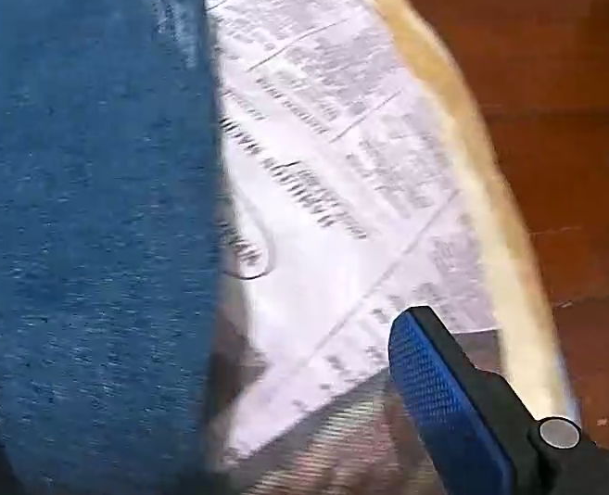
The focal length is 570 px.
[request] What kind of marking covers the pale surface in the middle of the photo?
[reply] It bears dark printed text arranged in blocks, resembling a newspaper page.
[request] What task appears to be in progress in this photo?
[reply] The gripper appears to be handling or approaching a piece of cloth laid over a printed surface.
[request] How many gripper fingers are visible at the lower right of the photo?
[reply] One finger
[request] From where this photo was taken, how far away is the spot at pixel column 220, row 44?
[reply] 22.7 cm
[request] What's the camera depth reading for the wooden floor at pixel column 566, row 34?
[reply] 115.0 cm
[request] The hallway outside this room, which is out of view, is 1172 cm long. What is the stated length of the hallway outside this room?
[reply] 1172 cm
